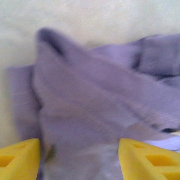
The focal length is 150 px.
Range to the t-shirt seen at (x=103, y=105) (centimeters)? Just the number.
9.1
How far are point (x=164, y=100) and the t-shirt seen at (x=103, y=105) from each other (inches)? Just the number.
1.6
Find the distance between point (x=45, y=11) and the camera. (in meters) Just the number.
0.087
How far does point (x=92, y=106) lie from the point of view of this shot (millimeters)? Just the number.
90
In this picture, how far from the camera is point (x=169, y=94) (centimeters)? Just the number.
9.9
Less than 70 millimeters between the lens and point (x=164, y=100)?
no
